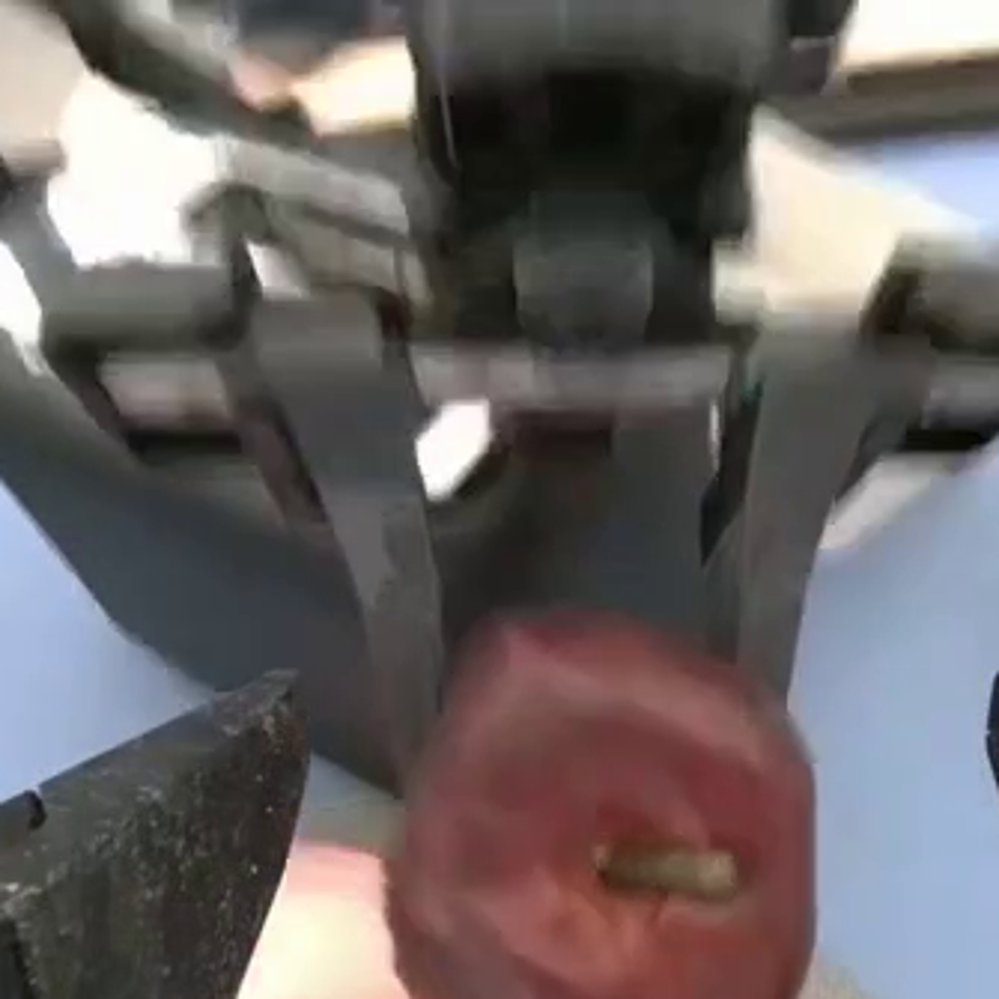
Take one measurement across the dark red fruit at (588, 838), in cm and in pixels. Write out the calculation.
Physical size ≈ 5.3 cm
Edges: (415, 781), (811, 913)
Apparent size = √((811 − 415)² + (913 − 781)²) = 417 px
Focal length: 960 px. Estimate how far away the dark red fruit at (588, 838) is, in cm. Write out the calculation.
Depth = focal length × physical size / apparent size = 960 × 5.3 / 417 = 12.2 cm
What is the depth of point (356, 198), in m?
0.28
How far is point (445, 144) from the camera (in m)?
0.16
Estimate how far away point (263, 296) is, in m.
0.17
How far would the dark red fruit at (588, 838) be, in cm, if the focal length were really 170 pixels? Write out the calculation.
Depth = focal length × physical size / apparent size = 170 × 5.3 / 417 = 2.2 cm
